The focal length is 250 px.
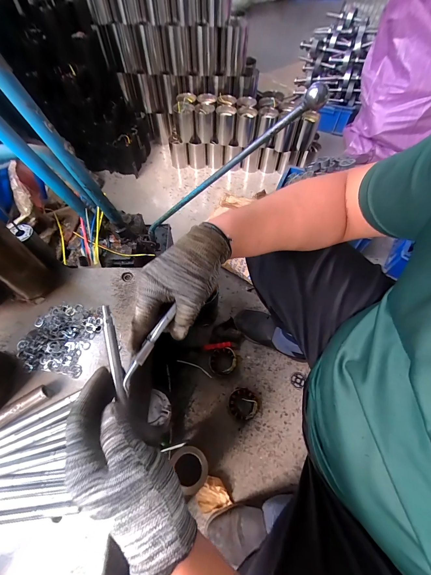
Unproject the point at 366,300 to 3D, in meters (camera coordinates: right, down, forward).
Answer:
(0.268, 0.023, 0.448)

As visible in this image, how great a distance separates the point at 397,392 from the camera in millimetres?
275

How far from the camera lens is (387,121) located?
43.05 inches

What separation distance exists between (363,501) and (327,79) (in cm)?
169.6

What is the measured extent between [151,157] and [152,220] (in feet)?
1.24

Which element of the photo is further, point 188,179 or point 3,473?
point 188,179

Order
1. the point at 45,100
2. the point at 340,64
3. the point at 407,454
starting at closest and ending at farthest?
1. the point at 407,454
2. the point at 45,100
3. the point at 340,64

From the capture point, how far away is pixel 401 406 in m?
0.27

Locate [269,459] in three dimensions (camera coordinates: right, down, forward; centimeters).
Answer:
(14.5, 46.6, 68.3)

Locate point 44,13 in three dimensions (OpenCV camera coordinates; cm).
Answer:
(-61.0, -97.6, 90.1)

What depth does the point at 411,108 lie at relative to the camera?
103.6 cm

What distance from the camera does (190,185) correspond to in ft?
4.16

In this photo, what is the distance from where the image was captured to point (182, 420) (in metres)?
0.72

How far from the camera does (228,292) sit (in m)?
0.94

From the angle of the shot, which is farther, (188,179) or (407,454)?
(188,179)

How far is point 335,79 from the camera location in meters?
1.30

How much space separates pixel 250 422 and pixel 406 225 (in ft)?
2.10

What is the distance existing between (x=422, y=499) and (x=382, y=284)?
335 millimetres

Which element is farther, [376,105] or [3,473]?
[376,105]

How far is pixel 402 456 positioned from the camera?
253mm

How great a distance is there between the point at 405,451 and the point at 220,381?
571 millimetres

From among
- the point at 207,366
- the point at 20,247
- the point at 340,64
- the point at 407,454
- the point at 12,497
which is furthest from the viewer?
the point at 340,64

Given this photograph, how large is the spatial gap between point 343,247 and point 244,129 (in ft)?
3.13
